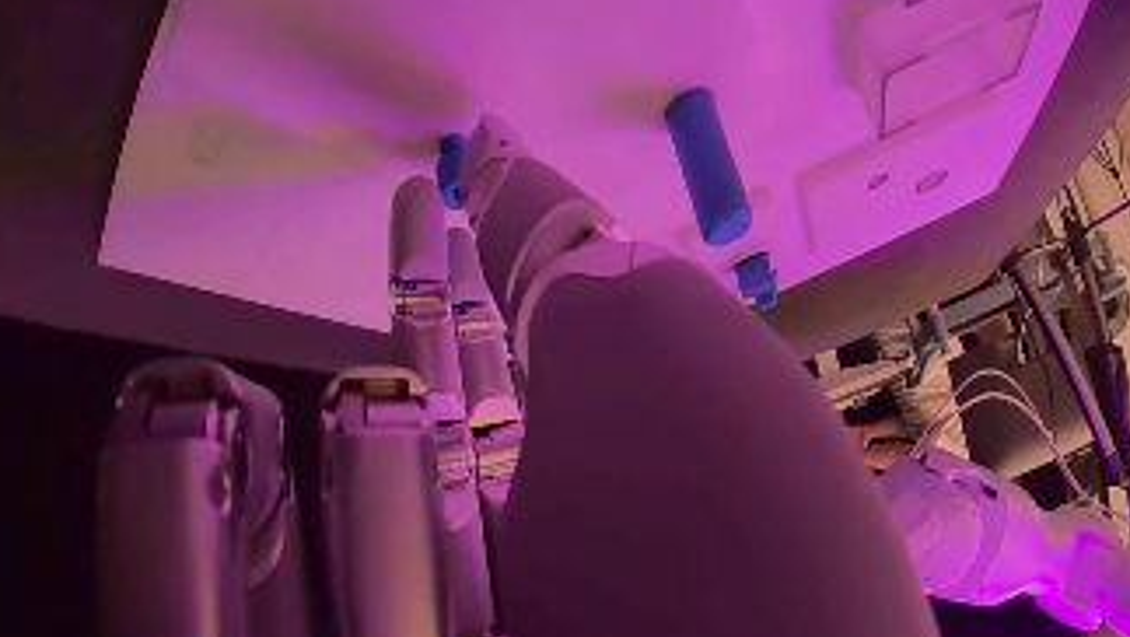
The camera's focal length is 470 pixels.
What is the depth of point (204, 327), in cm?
20.9
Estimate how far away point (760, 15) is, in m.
0.126
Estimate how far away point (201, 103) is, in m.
0.101
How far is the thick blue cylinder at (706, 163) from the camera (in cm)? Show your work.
Real size ~ 4.2 cm
Endpoints: (683, 92), (732, 239)
Size in pixels = sqrt((732 - 683)**2 + (239 - 92)**2) = 155 px
Depth = focal length * real size / size in pixels = 470 * 4.2 / 155 = 12.7 cm
